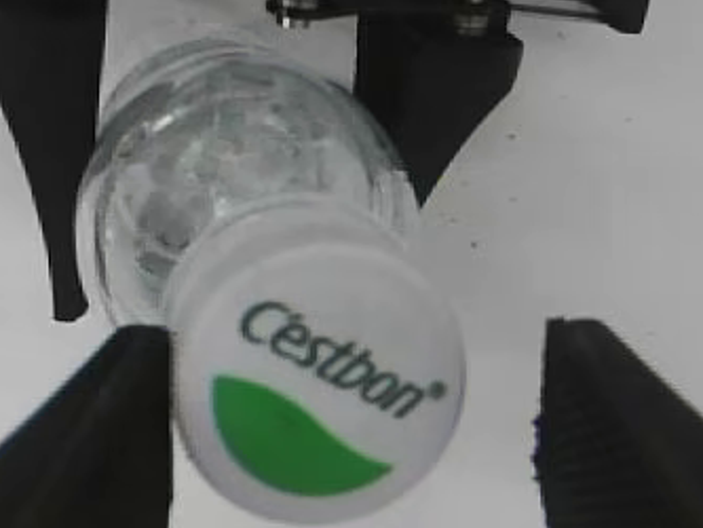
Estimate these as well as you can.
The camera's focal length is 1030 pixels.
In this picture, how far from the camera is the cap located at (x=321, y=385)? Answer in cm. 9.9 centimetres
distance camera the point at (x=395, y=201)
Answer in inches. 6.2 inches
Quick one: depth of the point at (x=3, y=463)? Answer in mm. 90 millimetres
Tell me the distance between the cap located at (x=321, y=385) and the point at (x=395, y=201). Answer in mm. 64 millimetres
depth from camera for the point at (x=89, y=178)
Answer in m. 0.171 metres
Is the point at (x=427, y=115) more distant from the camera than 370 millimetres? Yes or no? No
